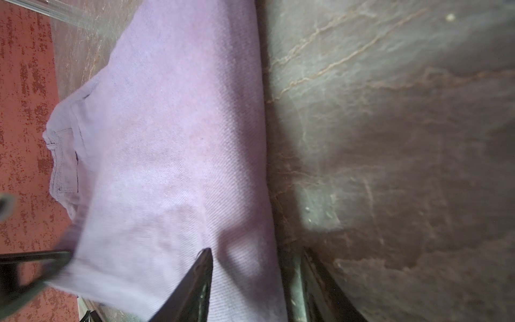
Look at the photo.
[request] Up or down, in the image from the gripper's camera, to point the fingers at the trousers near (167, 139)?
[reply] Shift up, then it points at the trousers near (167, 139).
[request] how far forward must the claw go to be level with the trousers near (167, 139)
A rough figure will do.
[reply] 5 cm along the approach axis.
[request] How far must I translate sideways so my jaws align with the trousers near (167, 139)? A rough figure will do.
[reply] About 6 cm to the left.
